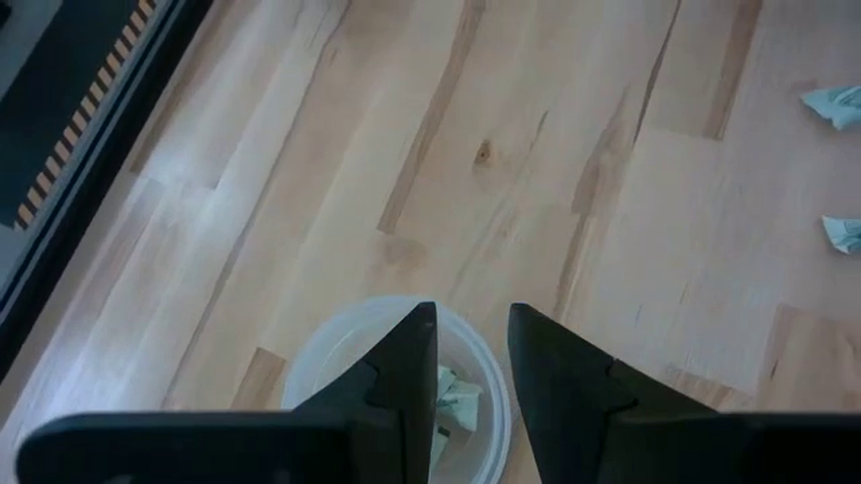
For alignment with the pale green packet at pixel x=836, y=102, the direction of travel is right.
In the tool frame, the up-or-down offset from the tool line to the pale green packet at pixel x=836, y=102 is forty-nine millimetres up.
The z-distance from the camera to the pale green packet at pixel x=836, y=102 is two hundred twenty-six millimetres.
